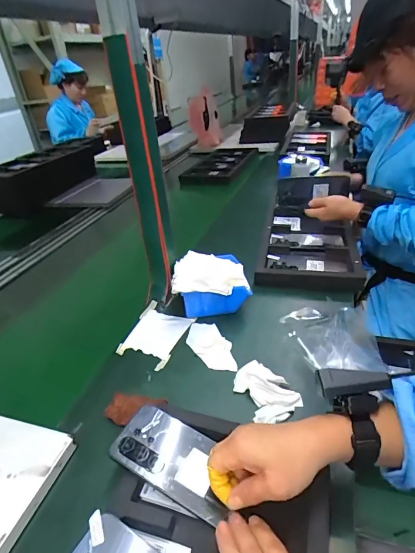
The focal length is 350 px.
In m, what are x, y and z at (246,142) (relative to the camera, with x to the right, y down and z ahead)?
(0.203, -0.699, 1.806)

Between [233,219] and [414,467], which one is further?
[233,219]

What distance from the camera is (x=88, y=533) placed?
334 millimetres

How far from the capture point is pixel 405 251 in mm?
780

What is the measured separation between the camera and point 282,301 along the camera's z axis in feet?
2.304

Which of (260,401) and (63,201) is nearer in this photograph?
(260,401)

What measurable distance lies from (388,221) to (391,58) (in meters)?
0.323

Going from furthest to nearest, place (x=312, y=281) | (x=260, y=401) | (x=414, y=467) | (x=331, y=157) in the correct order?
(x=331, y=157) → (x=312, y=281) → (x=260, y=401) → (x=414, y=467)

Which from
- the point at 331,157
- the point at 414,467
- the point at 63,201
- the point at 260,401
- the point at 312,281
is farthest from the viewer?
the point at 331,157

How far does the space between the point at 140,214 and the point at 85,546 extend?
489 mm

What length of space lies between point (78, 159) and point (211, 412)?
1.292m

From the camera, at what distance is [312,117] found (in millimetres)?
2266

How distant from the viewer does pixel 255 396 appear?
496 mm

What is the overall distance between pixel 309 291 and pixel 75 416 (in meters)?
0.485

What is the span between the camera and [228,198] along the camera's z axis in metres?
1.487

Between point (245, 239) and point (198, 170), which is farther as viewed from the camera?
point (198, 170)

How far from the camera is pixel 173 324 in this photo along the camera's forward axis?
0.658 metres

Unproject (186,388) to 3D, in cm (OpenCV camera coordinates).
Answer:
(-3.3, 17.0, 52.8)

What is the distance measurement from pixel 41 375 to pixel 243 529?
1268mm

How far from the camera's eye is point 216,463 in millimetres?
350

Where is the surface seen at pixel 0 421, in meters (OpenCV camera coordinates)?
(-0.286, 0.200, 0.480)

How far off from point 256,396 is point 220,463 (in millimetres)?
160

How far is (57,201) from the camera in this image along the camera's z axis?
1311 millimetres
